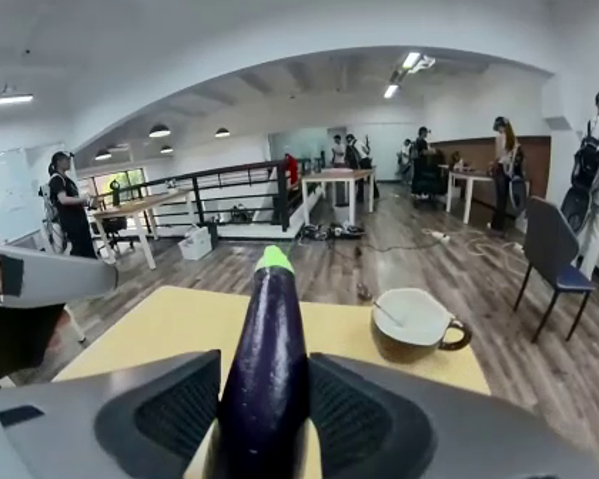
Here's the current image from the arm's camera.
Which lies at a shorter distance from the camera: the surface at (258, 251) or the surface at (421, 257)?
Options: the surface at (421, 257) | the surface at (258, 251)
the surface at (421, 257)

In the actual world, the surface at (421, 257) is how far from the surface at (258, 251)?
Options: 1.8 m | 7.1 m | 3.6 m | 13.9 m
1.8 m

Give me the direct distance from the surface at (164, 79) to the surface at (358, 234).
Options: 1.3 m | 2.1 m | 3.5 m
3.5 m

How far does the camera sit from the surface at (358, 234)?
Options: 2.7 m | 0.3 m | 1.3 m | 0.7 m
2.7 m

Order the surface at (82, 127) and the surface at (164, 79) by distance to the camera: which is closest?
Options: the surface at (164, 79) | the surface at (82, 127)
the surface at (164, 79)

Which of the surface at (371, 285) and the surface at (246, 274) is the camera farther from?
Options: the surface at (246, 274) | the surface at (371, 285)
the surface at (246, 274)

